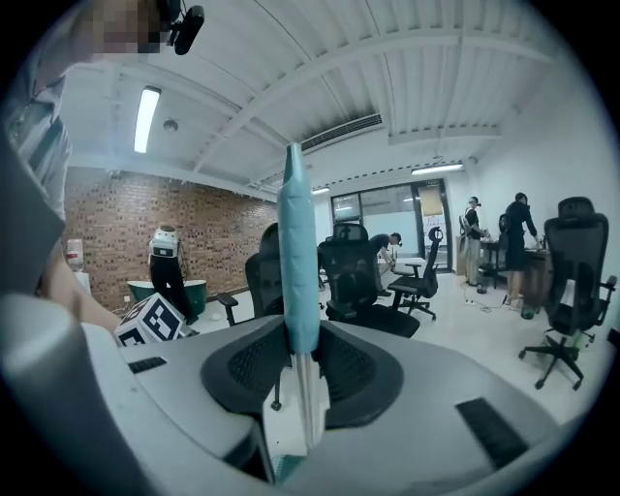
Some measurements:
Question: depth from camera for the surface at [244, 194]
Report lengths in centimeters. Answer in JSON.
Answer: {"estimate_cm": 344.8}

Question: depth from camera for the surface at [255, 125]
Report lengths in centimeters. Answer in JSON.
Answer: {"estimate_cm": 169.9}

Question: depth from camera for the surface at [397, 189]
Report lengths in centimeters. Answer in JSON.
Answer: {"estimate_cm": 371.6}

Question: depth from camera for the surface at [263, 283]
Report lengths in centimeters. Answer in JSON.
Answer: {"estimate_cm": 66.3}

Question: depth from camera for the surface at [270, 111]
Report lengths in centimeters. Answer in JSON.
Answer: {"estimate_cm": 158.0}

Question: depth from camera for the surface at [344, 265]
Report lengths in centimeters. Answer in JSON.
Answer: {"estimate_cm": 113.3}

